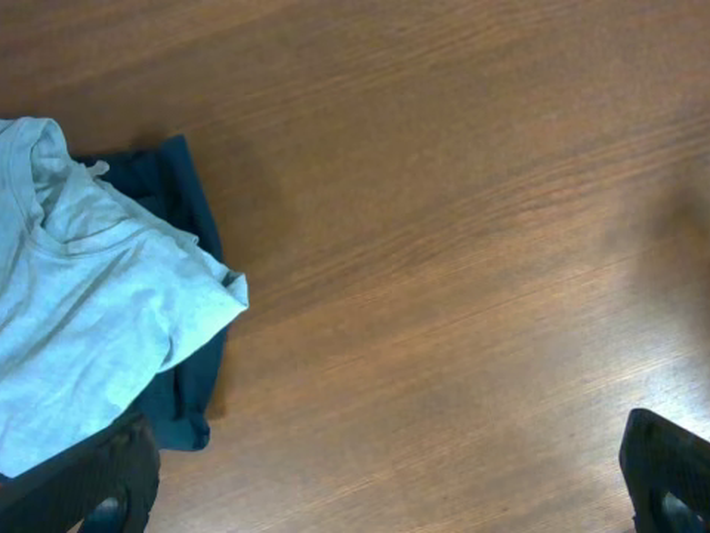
1. How far should you strafe to line up with the dark navy garment at 195,200?
A) left by 17 centimetres
B) right by 17 centimetres
A
2. How far should you strafe to line up with the pale grey-blue T-shirt at 52,282?
A) right by 24 centimetres
B) left by 24 centimetres
B
3. How far does the arm still need to advance before the fingertips are even with the dark navy garment at 195,200?
A) 19 centimetres
B) 11 centimetres
C) 32 centimetres
D) 6 centimetres
C
